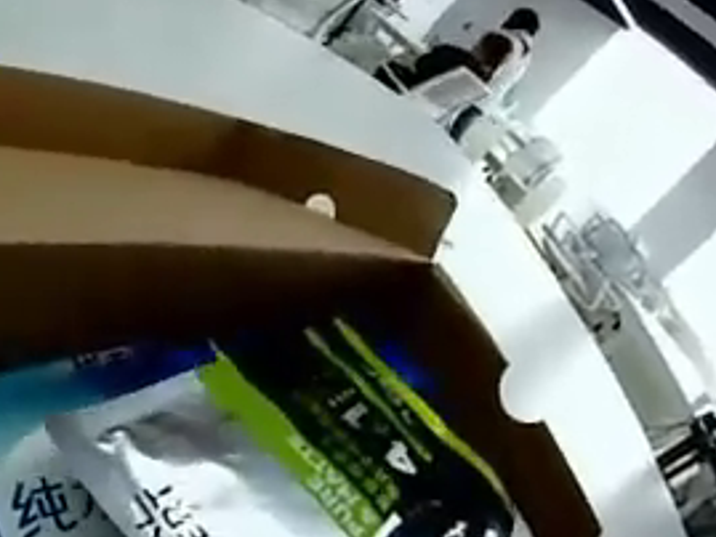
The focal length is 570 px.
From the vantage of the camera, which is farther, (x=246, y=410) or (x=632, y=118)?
(x=632, y=118)

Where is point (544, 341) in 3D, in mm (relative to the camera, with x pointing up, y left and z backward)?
(-82, -238, -681)

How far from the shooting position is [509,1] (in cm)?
604.7

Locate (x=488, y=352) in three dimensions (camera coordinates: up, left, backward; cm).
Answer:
(-3.6, -6.1, -25.3)

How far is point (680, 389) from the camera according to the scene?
2019 mm

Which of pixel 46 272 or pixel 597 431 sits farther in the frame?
pixel 597 431

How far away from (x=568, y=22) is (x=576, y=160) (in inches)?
67.16

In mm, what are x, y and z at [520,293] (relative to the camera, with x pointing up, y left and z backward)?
(-27, -222, -744)

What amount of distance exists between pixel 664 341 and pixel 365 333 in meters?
2.697

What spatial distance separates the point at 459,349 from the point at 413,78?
3030 mm

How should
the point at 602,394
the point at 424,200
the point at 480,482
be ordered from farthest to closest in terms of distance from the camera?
the point at 602,394, the point at 424,200, the point at 480,482

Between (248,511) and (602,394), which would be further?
(602,394)

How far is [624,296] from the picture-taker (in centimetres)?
238.2

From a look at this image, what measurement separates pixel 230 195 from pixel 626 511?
549 mm

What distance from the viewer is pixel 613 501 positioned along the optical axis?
52.9 cm

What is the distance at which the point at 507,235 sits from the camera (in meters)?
0.952

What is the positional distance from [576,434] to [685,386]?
6.559ft

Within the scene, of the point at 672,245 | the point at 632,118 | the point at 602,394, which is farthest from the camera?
the point at 632,118

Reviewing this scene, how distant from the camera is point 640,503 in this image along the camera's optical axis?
23.60 inches

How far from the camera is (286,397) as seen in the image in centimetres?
16.9

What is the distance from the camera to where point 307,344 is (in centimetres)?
19.9

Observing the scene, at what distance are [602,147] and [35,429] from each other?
5887 millimetres

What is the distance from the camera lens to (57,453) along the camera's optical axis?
126 mm
